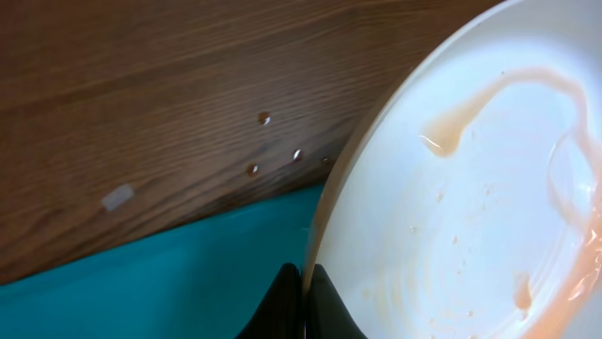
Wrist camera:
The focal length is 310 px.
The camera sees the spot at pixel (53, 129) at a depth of 25.3 cm.
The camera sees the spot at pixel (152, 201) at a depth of 26.0 cm.
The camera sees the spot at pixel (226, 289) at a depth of 26.2 cm.
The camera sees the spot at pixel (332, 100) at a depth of 28.8 cm.
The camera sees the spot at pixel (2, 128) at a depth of 24.8 cm.
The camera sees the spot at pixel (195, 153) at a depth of 26.8 cm.
